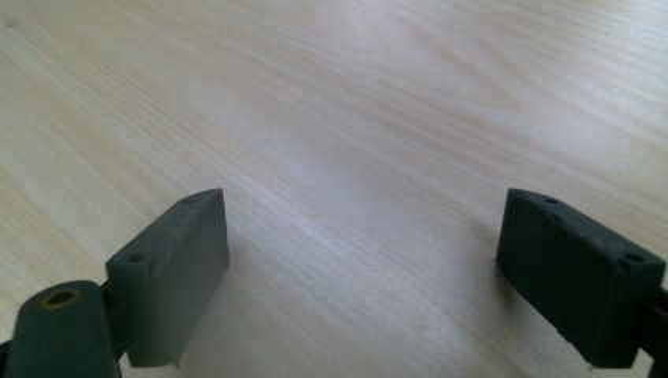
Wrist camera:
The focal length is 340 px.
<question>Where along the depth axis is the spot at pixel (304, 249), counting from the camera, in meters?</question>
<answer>I'd estimate 0.106 meters.</answer>
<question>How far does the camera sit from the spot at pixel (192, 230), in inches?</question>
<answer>I'd estimate 2.8 inches.</answer>
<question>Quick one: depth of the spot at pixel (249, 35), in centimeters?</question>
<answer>15.5 centimeters or so.</answer>
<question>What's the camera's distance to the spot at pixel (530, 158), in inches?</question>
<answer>Around 4.9 inches.</answer>
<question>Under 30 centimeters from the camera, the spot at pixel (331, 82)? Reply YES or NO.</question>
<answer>YES</answer>
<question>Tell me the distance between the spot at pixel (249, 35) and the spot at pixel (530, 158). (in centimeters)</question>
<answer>It comes to 12.9 centimeters.</answer>
